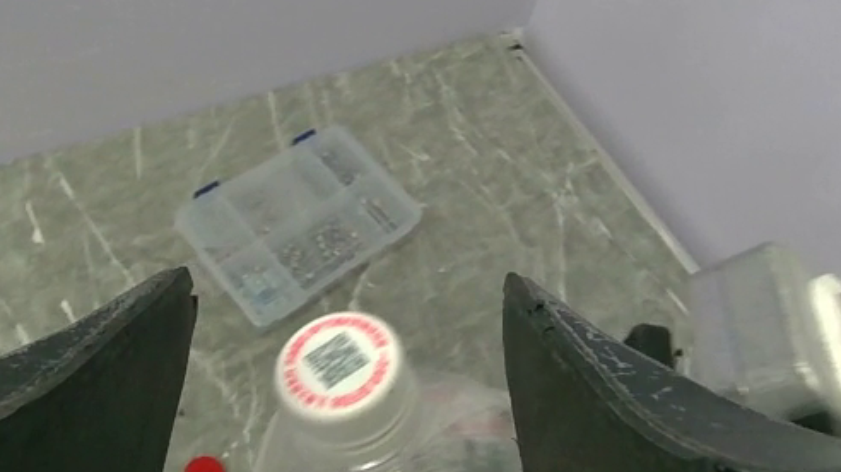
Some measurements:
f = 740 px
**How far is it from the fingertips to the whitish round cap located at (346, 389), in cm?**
2.6 cm

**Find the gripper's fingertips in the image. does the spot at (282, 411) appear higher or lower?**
lower

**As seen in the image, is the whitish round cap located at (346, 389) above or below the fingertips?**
below

